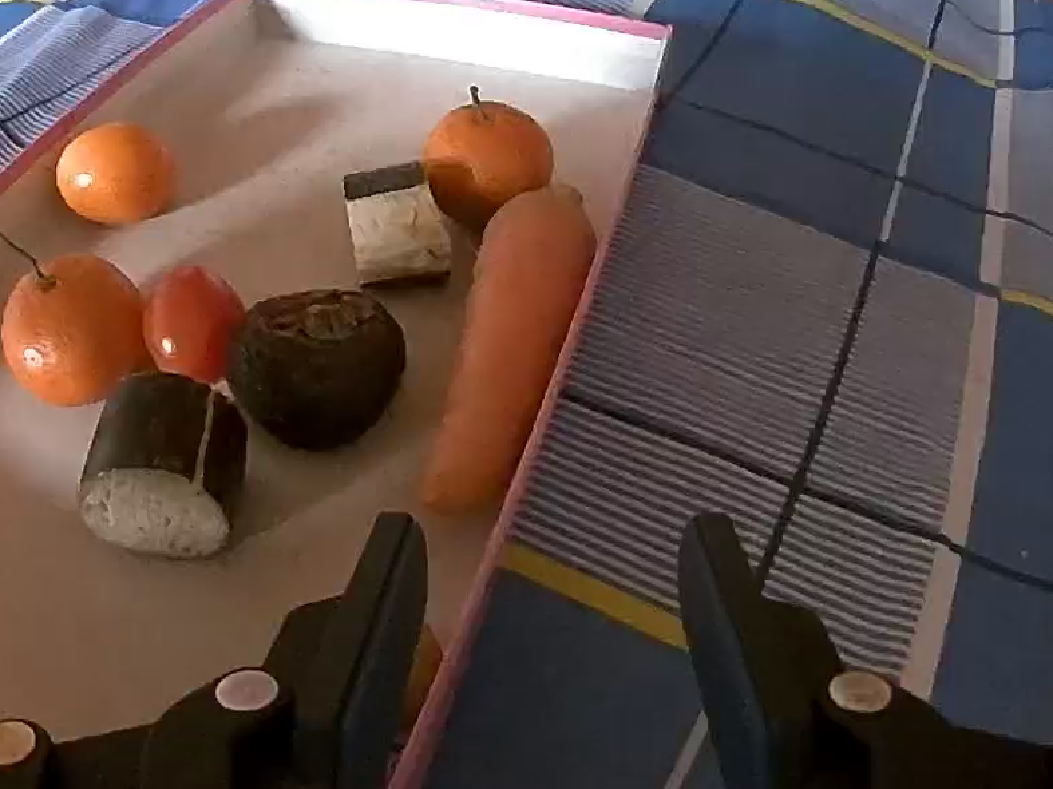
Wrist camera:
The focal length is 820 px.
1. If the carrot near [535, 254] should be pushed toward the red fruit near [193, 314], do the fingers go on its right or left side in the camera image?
right
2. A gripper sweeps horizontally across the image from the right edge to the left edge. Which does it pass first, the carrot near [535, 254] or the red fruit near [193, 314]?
the carrot
